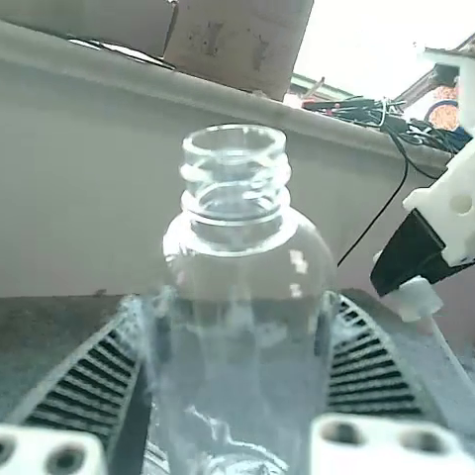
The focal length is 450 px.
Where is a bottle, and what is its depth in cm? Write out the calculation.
Position in the image: (239, 348)
Endpoints: (160, 293), (334, 314)
Size in pixels = sqrt((334 - 160)**2 + (314 - 293)**2) = 175 px
Actual size ~ 4.1 cm
Depth = focal length * actual size / size in pixels = 450 * 4.1 / 175 = 10.5 cm
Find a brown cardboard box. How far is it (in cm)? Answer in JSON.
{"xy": [237, 44], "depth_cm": 50.6}
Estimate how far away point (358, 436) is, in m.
0.076
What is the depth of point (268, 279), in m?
0.102
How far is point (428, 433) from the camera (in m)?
0.075
